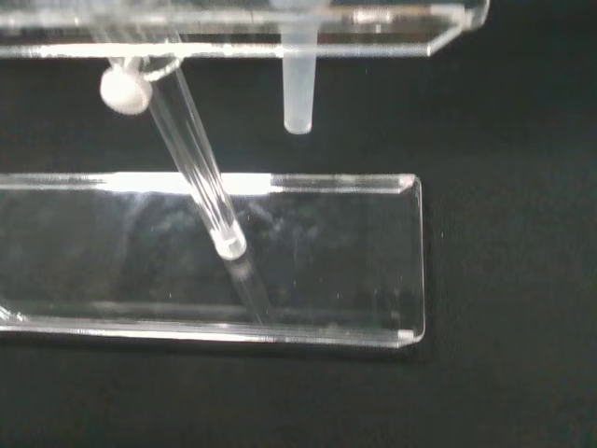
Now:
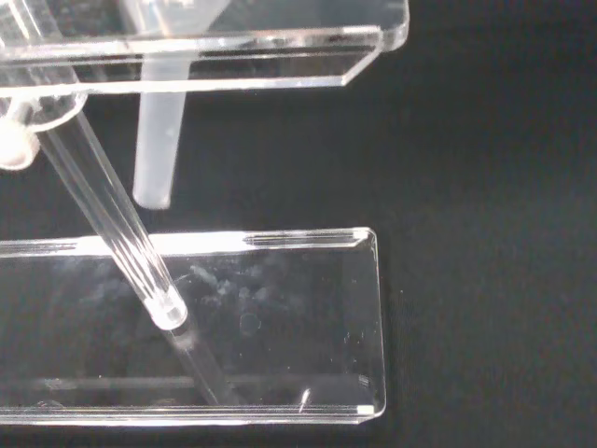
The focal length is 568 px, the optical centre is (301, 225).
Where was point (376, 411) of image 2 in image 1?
[415, 335]
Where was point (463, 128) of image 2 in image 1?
[509, 81]
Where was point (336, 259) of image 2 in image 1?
[382, 203]
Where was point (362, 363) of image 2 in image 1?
[404, 295]
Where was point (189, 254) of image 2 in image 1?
[245, 194]
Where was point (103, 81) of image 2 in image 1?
[227, 42]
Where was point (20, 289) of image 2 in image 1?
[96, 218]
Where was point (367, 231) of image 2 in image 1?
[412, 178]
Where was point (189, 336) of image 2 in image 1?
[246, 266]
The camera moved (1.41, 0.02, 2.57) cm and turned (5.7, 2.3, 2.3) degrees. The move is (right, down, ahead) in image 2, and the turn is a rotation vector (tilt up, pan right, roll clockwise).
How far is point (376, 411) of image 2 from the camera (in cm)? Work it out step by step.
Same point in image 1: (415, 335)
Lens distortion: small
With the camera's turn undone = (415, 335) rotated by (-5.7, -2.3, -2.3) degrees = (399, 390)
Parallax in x = 399 - 376 = 23 px
Pixels from centre = 399 - 301 = 98 px
Depth = (focal length × move right - pixels from centre × move ahead) / parallax = (568 × 1.41 - 98 × 2.57) / 23 = (800.88 - 251.86) / 23 = 549.02 / 23 = 23.9 cm
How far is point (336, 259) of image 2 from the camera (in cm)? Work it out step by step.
Same point in image 1: (382, 203)
Lens distortion: small
With the camera's turn undone = (382, 203) rotated by (-5.7, -2.3, -2.3) degrees = (359, 257)
Parallax in x = 359 - 336 = 23 px
Pixels from centre = 359 - 301 = 58 px
Depth = (focal length × move right - pixels from centre × move ahead) / parallax = (568 × 1.41 - 58 × 2.57) / 23 = (800.88 - 149.06) / 23 = 651.82 / 23 = 28.3 cm
